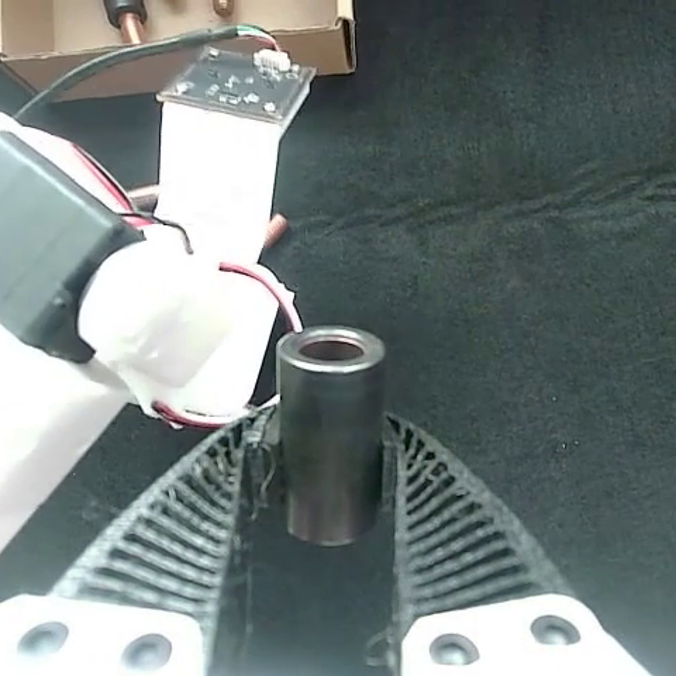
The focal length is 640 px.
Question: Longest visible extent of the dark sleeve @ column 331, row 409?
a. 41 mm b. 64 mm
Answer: a

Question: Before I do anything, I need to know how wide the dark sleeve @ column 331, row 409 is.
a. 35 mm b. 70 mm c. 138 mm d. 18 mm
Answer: d

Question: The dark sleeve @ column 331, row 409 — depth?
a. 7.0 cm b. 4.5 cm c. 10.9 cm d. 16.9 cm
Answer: c

